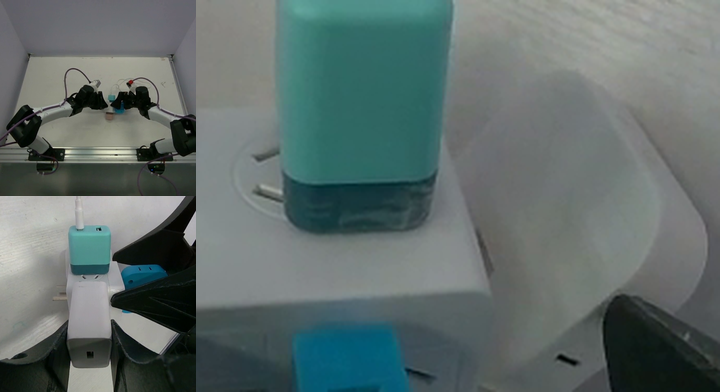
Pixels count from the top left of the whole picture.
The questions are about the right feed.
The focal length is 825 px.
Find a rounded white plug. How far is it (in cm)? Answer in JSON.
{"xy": [574, 226], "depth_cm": 16.2}
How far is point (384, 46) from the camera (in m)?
0.121
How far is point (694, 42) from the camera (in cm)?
18.5
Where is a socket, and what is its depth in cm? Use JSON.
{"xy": [209, 278], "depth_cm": 13.6}
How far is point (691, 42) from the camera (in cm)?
18.5
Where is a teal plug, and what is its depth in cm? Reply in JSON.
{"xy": [362, 59], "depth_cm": 12.2}
